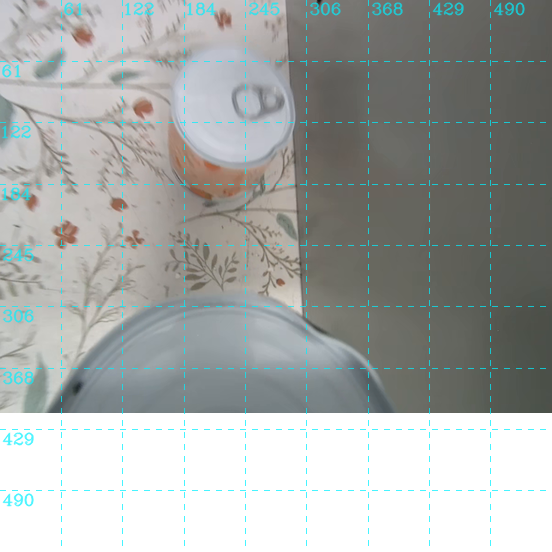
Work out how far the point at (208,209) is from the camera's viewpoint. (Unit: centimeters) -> Around 22.6cm.
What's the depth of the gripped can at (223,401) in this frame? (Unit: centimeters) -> Around 6.2cm.
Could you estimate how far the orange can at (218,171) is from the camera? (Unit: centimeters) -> Around 18.2cm.
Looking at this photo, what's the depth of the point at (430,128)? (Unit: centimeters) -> Around 13.6cm.
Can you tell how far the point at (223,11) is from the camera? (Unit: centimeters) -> Around 27.9cm.
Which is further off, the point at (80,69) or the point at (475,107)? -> The point at (80,69).
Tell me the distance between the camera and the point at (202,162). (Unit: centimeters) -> Around 17.8cm.
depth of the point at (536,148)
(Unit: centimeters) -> Around 10.2cm.
